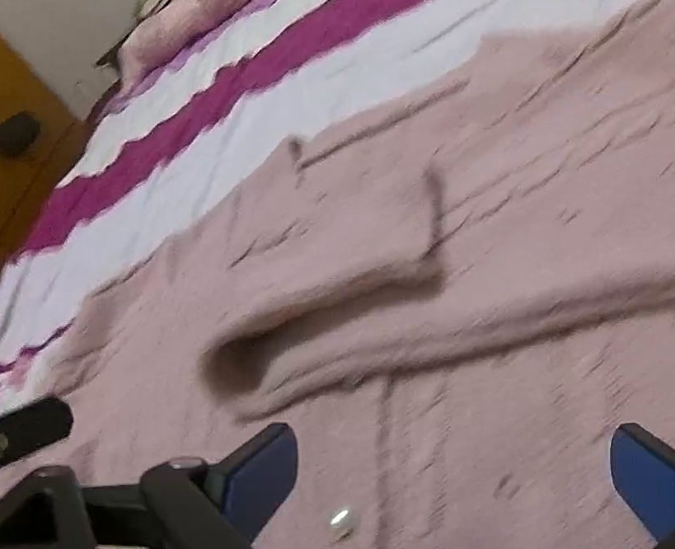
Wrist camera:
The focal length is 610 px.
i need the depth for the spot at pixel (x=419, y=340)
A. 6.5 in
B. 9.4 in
B. 9.4 in
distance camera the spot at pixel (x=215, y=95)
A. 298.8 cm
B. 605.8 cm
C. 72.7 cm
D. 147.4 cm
C. 72.7 cm
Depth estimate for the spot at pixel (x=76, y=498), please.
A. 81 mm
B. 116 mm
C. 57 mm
A. 81 mm
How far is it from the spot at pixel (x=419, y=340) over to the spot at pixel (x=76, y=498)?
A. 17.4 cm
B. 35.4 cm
A. 17.4 cm
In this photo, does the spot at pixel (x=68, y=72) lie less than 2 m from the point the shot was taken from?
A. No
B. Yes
A. No
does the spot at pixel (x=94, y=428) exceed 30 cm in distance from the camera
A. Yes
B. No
A. Yes
